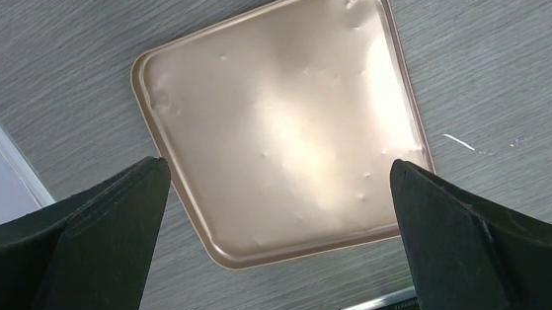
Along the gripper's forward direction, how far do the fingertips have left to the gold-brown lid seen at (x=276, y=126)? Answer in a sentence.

Ignoring sideways offset, the gold-brown lid seen at (x=276, y=126) is ahead of the fingertips along the gripper's axis by 3.7 inches.

